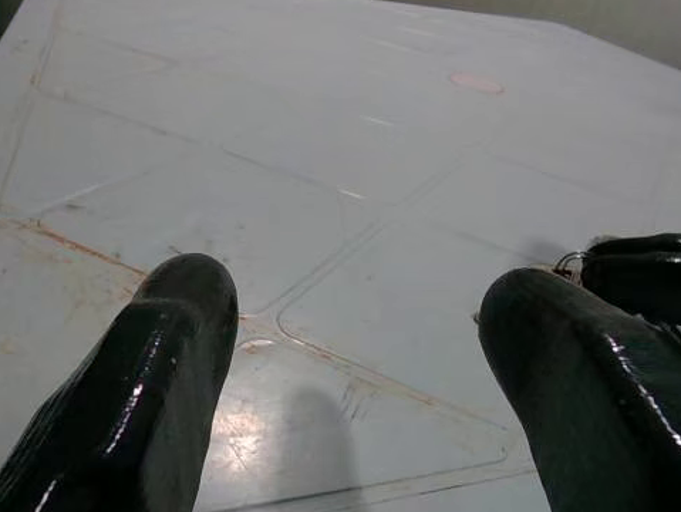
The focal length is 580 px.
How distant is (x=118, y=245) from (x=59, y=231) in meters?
0.026

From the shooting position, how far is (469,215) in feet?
0.976

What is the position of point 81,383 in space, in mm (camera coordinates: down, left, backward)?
(14, 30, -66)

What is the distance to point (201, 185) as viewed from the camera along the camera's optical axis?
278 millimetres

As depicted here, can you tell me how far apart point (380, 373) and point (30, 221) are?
152 millimetres

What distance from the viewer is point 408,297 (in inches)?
9.03

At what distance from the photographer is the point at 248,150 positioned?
32.1 centimetres

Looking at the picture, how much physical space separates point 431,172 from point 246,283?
0.157m

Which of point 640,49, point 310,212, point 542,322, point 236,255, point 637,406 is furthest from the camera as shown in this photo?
point 640,49

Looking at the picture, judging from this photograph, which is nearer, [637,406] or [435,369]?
[637,406]

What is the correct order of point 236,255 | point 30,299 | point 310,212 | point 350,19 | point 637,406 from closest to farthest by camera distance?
point 637,406 → point 30,299 → point 236,255 → point 310,212 → point 350,19

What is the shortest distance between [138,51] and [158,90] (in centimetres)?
8.8

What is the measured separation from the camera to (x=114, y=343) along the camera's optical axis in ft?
0.233

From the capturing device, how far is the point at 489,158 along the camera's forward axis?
1.216 ft

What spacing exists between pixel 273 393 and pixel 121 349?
110 mm

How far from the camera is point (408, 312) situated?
22.1cm

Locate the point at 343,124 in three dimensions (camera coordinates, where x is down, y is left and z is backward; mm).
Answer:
(-87, -1, -377)

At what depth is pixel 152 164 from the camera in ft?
0.943

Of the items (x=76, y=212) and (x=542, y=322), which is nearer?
(x=542, y=322)

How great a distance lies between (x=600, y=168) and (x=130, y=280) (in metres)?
0.316

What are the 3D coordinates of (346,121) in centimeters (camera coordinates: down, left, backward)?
(-9.0, -0.3, -38.4)

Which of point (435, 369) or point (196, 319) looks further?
point (435, 369)

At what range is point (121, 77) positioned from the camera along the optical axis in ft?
1.274
